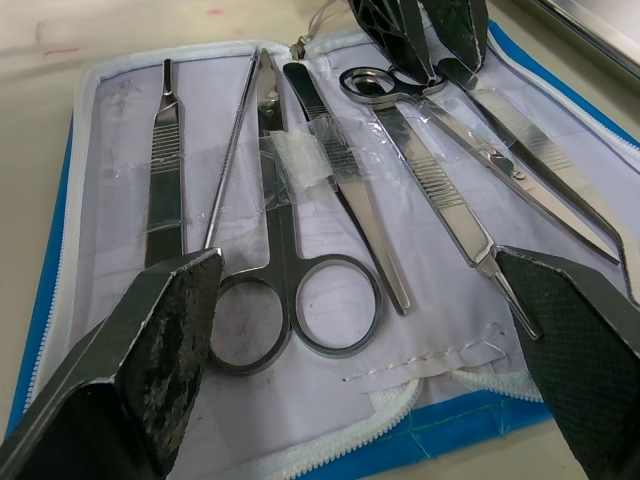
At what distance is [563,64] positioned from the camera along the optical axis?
6.34 inches

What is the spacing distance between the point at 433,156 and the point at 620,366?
83 mm

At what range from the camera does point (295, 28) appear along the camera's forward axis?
19.6 centimetres

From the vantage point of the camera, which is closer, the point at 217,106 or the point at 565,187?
the point at 565,187

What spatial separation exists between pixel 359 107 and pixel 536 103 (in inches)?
2.58

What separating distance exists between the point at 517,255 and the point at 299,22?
170 millimetres

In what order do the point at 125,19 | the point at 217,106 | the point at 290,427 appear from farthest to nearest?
1. the point at 125,19
2. the point at 217,106
3. the point at 290,427

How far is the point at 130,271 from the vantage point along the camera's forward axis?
0.340 ft

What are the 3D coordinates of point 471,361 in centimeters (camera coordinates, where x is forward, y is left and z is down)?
(8.9, -3.4, 2.9)

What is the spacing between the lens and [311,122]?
0.136m

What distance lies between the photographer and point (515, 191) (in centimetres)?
11.7

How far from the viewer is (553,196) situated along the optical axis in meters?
0.113

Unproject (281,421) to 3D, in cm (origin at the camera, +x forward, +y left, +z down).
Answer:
(8.3, 0.8, 4.0)

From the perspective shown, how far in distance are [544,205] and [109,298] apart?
122 mm

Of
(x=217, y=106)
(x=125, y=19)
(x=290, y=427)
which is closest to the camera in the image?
(x=290, y=427)

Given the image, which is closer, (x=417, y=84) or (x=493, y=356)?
(x=493, y=356)

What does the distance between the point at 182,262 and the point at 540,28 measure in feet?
0.644

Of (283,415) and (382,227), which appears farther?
(382,227)

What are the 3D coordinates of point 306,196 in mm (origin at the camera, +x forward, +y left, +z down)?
(117, 4, -12)

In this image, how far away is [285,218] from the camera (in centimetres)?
11.3

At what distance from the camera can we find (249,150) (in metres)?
0.130

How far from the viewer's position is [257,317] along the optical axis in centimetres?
9.8

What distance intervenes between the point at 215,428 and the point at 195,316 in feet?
0.081
